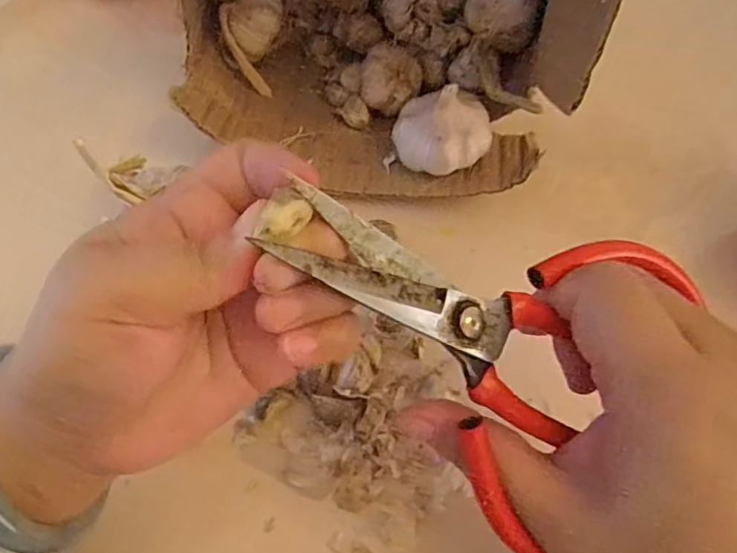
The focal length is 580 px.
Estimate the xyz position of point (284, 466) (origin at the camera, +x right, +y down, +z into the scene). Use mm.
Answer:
(-43, 95, 290)

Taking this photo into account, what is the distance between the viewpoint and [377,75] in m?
0.381

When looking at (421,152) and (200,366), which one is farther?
(421,152)

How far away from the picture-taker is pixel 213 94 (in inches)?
14.68

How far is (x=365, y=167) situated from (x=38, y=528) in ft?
0.874

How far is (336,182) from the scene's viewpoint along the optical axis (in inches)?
14.39

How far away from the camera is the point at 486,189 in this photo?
1.173 feet

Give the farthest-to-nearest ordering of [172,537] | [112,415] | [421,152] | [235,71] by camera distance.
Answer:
[235,71] > [421,152] > [172,537] > [112,415]

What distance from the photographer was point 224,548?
274 millimetres

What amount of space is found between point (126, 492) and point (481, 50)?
1.054ft

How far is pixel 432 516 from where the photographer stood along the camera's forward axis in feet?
0.941

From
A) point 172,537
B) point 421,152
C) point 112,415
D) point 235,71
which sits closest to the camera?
point 112,415

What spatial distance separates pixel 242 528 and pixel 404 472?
0.276 ft

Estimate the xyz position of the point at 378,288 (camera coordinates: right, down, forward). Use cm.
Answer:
(0.3, 0.4, 17.3)

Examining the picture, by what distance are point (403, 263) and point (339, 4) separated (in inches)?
11.56

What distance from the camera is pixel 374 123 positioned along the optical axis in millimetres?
396

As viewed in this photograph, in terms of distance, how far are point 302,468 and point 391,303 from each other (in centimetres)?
15.2

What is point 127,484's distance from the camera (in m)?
0.279

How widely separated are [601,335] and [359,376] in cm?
14.3

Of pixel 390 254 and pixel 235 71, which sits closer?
pixel 390 254

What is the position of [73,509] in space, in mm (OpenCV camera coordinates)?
(-106, 84, 200)

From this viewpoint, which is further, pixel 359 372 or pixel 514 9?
pixel 514 9

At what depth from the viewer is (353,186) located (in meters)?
0.365
